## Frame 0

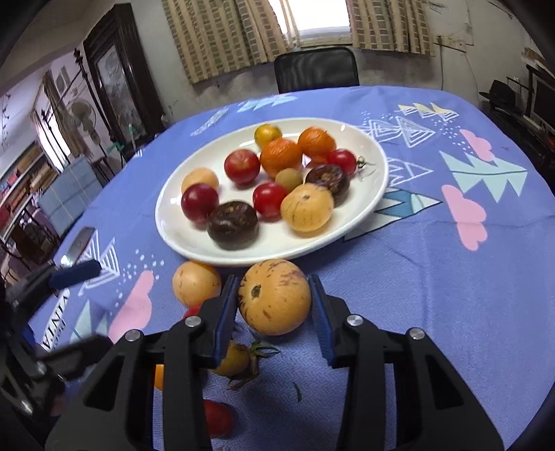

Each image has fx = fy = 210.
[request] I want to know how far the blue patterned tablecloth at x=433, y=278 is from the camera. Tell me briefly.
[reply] Depth: 12.1 cm.
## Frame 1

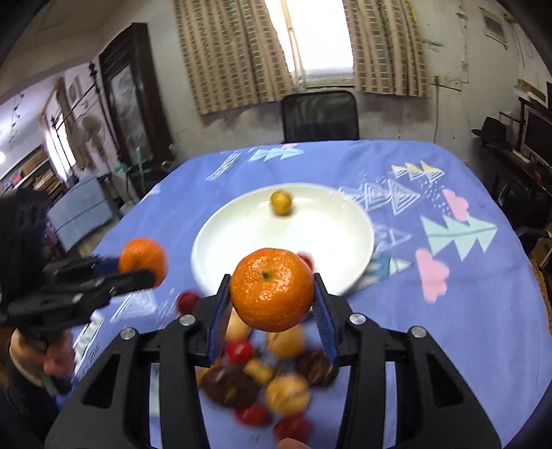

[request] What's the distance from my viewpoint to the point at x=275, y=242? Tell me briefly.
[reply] Maybe 31.8 cm.
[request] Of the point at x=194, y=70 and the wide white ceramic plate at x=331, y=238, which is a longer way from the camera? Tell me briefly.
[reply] the point at x=194, y=70
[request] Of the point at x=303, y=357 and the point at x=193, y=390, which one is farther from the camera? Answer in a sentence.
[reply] The more distant is the point at x=303, y=357.
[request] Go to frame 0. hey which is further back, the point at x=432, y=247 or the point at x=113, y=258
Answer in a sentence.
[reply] The point at x=113, y=258, it's more distant.
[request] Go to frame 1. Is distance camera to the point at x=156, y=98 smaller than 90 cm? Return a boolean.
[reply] False
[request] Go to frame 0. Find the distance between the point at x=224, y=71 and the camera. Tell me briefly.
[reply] Somewhere near 105.8 cm.
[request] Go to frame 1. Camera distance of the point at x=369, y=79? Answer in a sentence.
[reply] The depth is 88.9 cm.
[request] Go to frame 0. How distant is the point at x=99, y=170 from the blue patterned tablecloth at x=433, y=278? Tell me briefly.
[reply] 319.9 cm
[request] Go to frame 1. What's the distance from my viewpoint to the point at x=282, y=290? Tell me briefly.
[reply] 9.8 cm.
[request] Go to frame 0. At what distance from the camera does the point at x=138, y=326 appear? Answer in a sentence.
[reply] It's 15.2 cm away.
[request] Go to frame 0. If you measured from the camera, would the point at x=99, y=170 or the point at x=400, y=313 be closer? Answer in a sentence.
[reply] The point at x=400, y=313 is closer to the camera.
